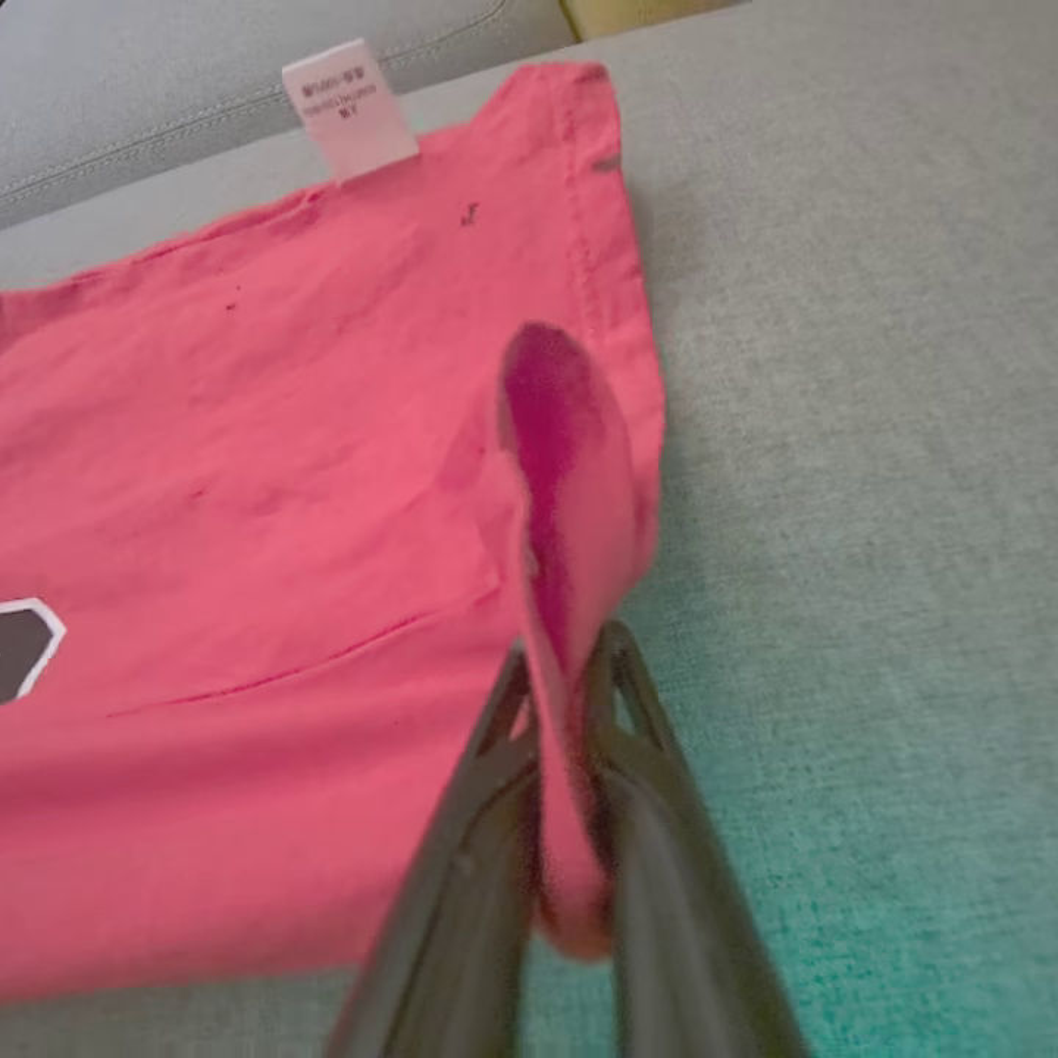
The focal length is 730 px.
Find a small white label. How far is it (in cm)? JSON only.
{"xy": [346, 105], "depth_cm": 19.4}
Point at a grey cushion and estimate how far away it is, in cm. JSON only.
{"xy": [103, 90], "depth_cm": 46.7}
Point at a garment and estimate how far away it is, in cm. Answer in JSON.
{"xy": [90, 597], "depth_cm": 16.2}
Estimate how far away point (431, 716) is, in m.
0.127
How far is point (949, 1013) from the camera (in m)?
0.105
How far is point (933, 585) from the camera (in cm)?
13.3
